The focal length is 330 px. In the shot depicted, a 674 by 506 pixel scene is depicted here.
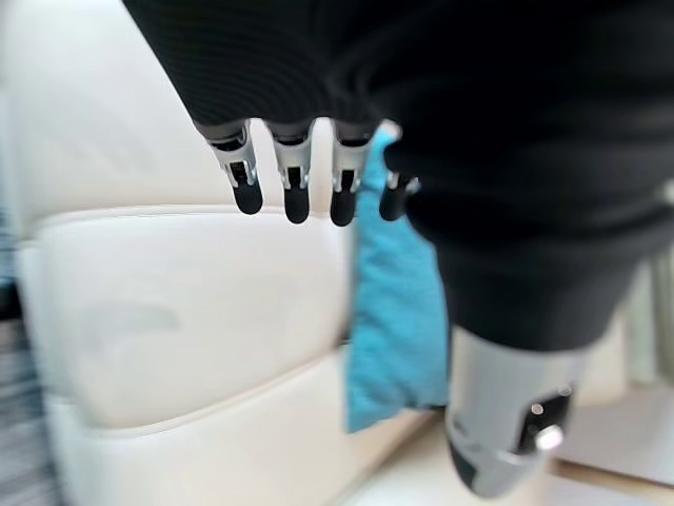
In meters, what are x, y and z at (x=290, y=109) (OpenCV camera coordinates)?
(-0.013, -0.039, 0.080)

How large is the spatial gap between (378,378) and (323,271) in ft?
0.523

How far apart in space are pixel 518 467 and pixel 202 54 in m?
0.107

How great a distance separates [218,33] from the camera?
6.0 centimetres

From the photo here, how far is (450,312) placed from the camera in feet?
0.227

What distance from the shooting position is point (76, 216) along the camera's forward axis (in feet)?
0.840

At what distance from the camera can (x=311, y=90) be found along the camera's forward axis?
0.072 m

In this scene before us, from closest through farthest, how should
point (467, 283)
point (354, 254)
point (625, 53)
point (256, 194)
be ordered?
point (625, 53), point (467, 283), point (256, 194), point (354, 254)

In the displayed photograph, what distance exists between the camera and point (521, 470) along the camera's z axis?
0.071 m

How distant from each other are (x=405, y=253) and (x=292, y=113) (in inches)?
14.12

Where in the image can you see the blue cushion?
(395, 305)

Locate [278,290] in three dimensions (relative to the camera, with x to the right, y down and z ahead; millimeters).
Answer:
(-72, 21, 366)

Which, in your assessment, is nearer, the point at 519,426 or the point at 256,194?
the point at 519,426

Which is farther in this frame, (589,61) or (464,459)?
(464,459)

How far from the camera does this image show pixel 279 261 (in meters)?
0.369

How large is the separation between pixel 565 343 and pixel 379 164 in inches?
17.99

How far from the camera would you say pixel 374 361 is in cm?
43.6

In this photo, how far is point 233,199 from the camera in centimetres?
32.9
